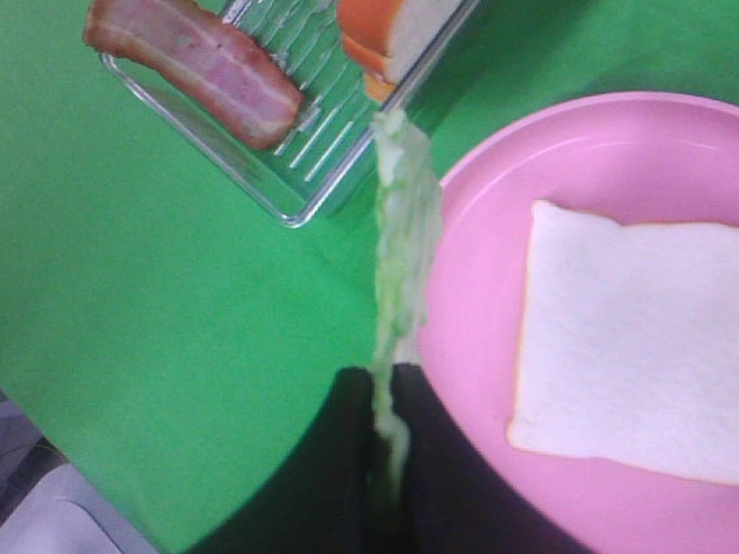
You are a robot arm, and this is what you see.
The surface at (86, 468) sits 35.8 centimetres from the camera.
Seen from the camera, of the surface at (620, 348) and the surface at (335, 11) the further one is the surface at (335, 11).
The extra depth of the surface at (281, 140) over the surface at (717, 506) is 4.9 centimetres.
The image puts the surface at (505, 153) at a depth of 27.8 centimetres.
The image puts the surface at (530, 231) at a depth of 28.9 centimetres.
